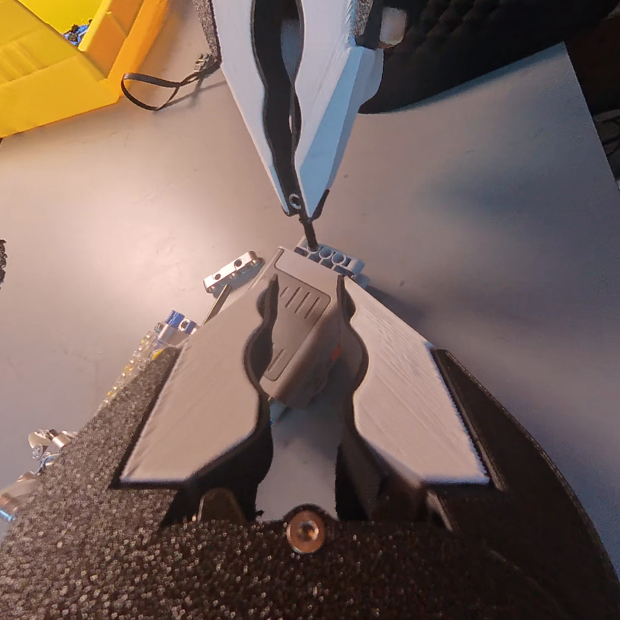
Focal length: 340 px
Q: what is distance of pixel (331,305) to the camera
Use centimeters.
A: 15.4 centimeters
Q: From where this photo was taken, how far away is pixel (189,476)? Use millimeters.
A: 63 millimeters
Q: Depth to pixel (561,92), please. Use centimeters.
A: 19.5 centimeters
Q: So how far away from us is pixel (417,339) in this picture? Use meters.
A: 0.099 meters
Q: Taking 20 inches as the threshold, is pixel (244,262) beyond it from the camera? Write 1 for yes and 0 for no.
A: 0
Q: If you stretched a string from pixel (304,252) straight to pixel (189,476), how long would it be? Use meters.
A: 0.133 meters
